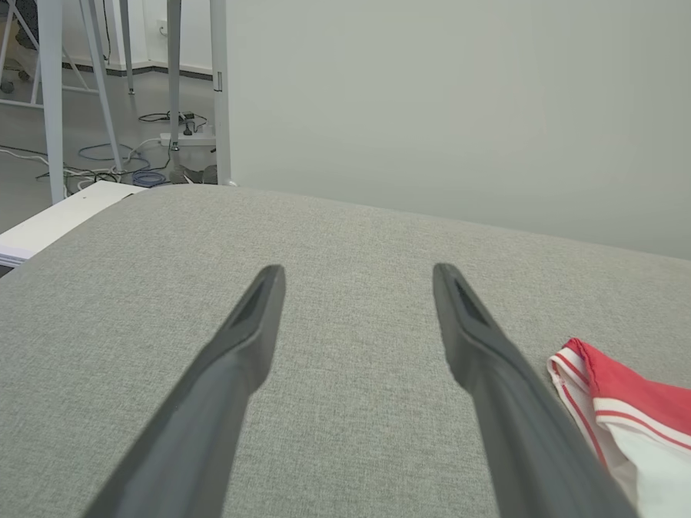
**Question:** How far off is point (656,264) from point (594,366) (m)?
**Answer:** 0.320 m

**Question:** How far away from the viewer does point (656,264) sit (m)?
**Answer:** 0.472 m

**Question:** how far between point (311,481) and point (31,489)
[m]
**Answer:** 0.144 m

